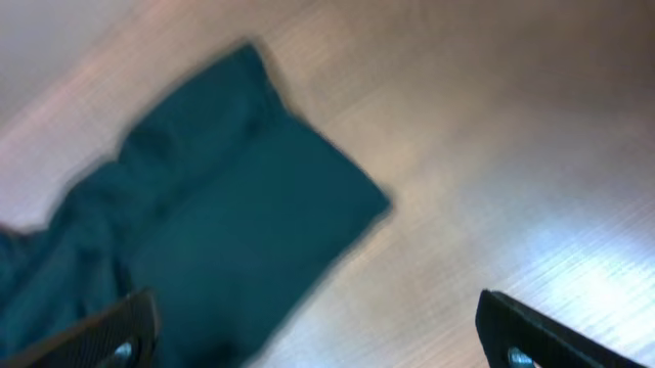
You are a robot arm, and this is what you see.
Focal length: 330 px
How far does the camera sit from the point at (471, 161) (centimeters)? Around 36cm.
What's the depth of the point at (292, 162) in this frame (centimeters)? Estimated at 37cm.
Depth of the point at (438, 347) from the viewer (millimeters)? It's about 365mm away.
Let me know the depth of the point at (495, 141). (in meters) It's about 0.36m away.
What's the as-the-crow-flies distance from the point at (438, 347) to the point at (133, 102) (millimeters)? Estimated: 444mm.
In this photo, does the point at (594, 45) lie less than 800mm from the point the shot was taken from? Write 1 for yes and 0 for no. 1
